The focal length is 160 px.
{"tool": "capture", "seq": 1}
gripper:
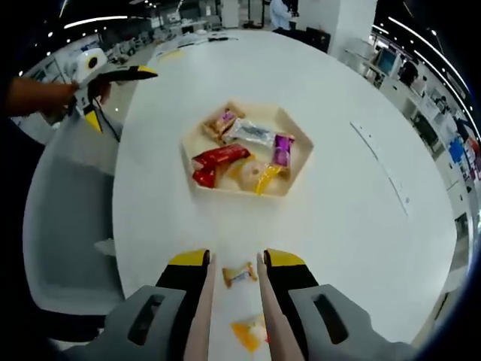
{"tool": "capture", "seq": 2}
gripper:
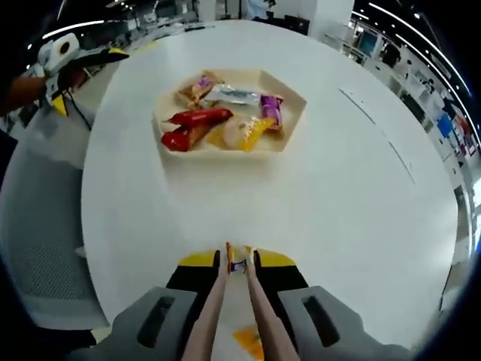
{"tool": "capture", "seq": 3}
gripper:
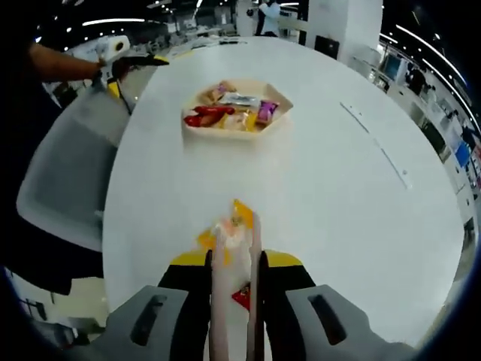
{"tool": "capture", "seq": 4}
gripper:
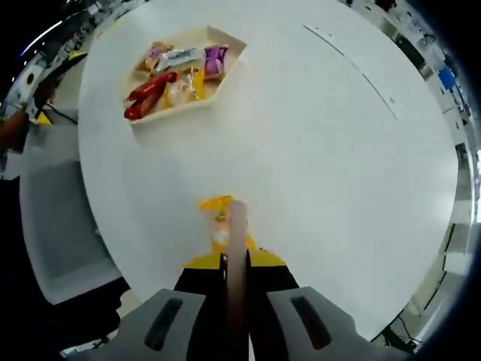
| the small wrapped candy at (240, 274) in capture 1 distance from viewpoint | 18 centimetres |
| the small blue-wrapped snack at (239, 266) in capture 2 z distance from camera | 14 centimetres |
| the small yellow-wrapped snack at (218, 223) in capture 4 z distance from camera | 18 centimetres |
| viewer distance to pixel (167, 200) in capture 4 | 19 centimetres |
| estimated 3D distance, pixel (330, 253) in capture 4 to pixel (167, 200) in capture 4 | 22 centimetres |
